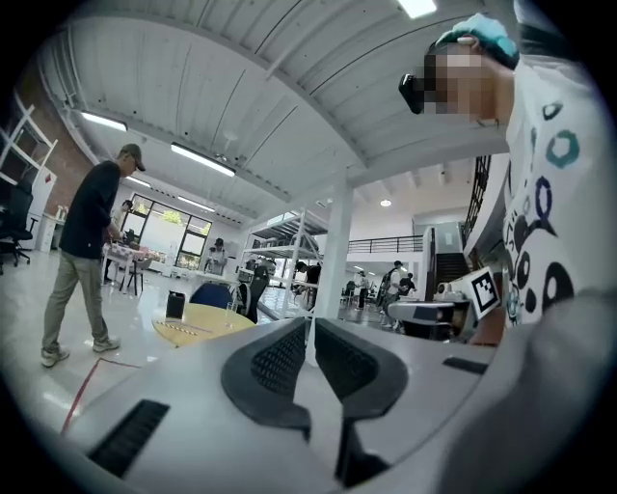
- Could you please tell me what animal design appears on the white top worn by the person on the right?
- The white top has a black-and-white panda design on it.
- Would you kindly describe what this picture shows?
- A wide-angle view from a gripper shows a bright, high-ceilinged indoor workspace with several people, a round yellow table, shelving and a staircase in the background.
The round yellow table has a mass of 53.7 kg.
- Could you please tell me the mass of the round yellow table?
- 53.7 kg
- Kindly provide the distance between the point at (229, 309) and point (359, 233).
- approx. 853 cm
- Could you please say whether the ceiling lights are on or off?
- The ceiling lights are on.
